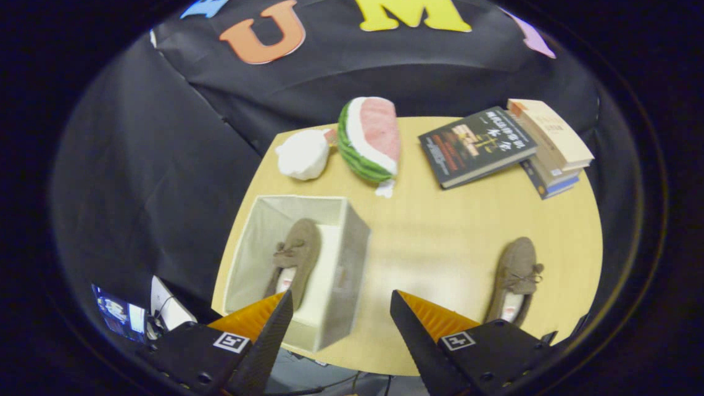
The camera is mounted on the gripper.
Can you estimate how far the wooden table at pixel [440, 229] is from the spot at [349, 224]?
The distance is about 21.0 cm.

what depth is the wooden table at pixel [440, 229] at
38.3 cm, roughly.

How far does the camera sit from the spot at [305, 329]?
It's 29.7 cm away.

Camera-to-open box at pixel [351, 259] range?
Approximately 30.3 cm.

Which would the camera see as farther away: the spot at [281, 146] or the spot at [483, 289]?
That's the spot at [281, 146].

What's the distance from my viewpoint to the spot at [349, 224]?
It's about 29.7 cm away.

